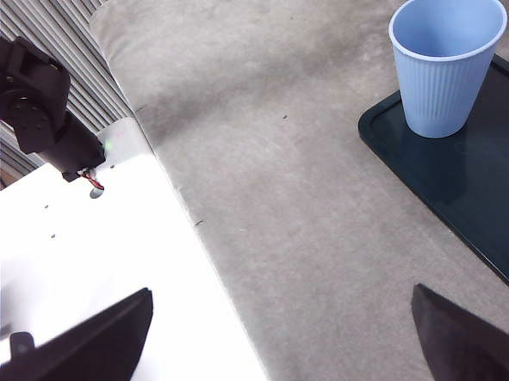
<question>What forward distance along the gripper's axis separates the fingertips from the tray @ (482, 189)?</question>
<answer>Still 21.6 cm.</answer>
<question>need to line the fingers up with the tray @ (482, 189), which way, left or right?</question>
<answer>Should be right.</answer>
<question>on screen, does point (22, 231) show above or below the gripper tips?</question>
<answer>Point (22, 231) appears above the gripper tips in the image.</answer>
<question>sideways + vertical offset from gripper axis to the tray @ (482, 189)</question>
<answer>Move 17.3 cm to the right and 3.8 cm down.</answer>
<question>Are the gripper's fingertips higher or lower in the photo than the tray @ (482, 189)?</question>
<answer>In the photo, the gripper's fingertips appear lower than the tray @ (482, 189).</answer>
